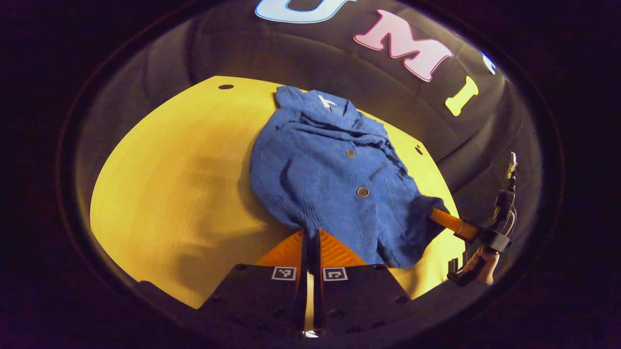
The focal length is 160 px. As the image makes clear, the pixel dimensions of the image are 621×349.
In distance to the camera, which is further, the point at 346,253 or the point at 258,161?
the point at 258,161

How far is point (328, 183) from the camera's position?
24.5 centimetres

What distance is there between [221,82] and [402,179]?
0.69 meters

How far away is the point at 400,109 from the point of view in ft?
1.70

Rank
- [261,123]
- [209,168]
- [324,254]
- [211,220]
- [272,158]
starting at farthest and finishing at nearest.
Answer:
[261,123] > [272,158] > [209,168] > [211,220] > [324,254]

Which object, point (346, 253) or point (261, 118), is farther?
point (261, 118)

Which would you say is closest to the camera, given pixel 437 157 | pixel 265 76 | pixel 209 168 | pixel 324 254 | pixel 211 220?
pixel 324 254

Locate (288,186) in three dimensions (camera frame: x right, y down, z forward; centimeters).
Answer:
(-3.0, 1.1, 21.6)

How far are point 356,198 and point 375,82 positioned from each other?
0.51 m

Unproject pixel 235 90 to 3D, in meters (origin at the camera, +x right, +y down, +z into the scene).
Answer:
(-0.240, -0.328, 0.378)

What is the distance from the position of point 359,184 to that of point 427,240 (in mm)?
200

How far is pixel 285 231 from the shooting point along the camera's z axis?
190 millimetres

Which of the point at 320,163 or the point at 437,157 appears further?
the point at 437,157

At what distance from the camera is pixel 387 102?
494mm

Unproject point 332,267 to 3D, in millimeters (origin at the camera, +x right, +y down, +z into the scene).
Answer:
(15, 65, 86)

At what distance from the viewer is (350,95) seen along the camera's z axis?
50.8cm

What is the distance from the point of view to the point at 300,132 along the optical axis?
0.32m

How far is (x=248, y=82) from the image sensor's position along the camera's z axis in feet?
1.42

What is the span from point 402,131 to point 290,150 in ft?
2.07

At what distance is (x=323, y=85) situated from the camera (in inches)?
19.06

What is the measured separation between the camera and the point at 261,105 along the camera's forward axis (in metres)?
0.35

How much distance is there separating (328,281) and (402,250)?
229mm

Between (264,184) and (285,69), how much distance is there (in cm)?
50.8
